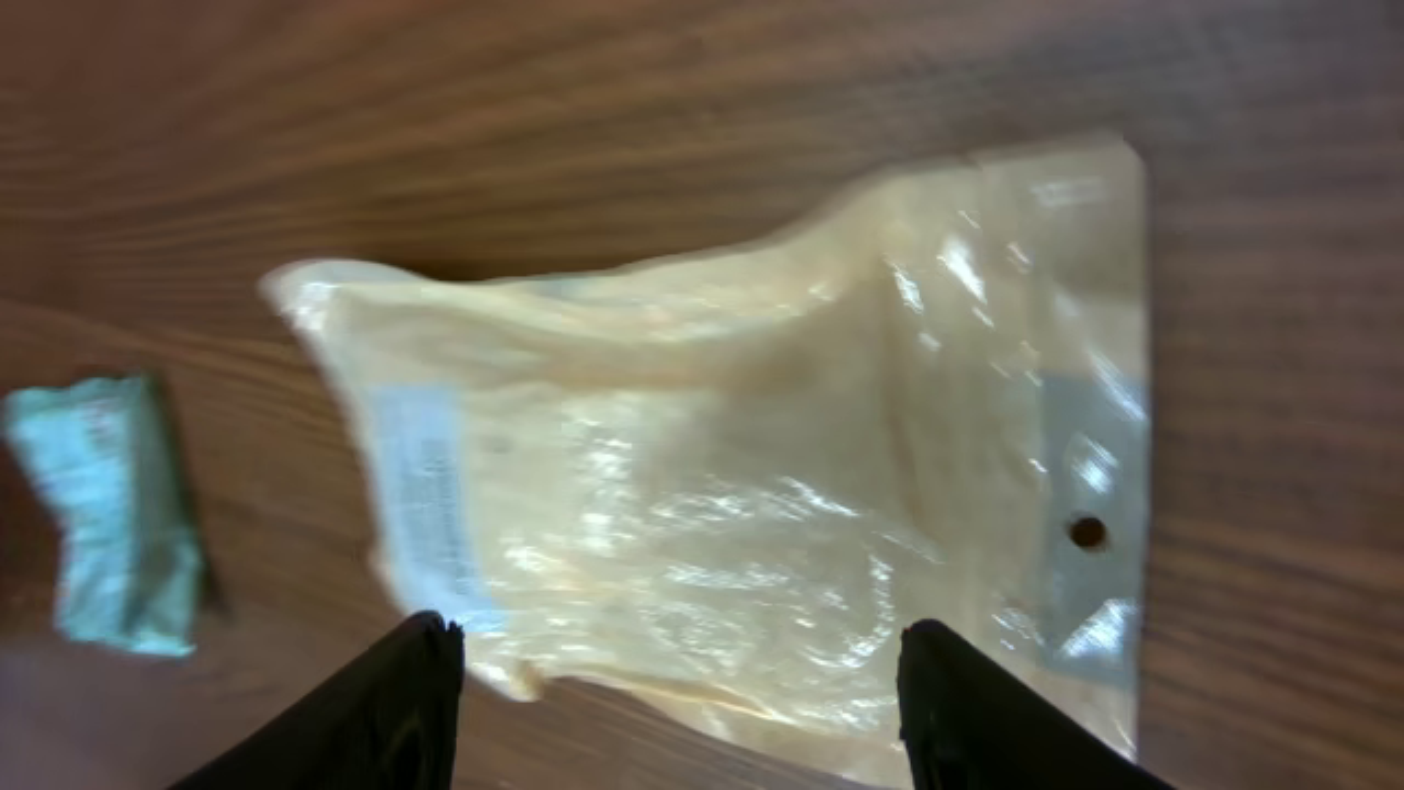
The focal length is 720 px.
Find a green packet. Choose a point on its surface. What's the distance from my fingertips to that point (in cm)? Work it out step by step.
Where the fingertips would meet: at (694, 653), depth ~ 9.5 cm
Green packet: at (84, 431), depth ~ 29.4 cm
Ahead = object depth - fingertip depth = 29.4 - 9.5 = 19.9 cm
Right of the fingertips ~ -25.5 cm
Down from the fingertips ~ -1.8 cm
Total distance = sqrt(ahead**2 + right**2 + down**2) = sqrt(19.9**2 + (-25.5)**2 + (-1.8)**2) = 32.4 cm
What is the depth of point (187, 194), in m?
0.265
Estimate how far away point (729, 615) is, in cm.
18.1
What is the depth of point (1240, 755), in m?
0.163
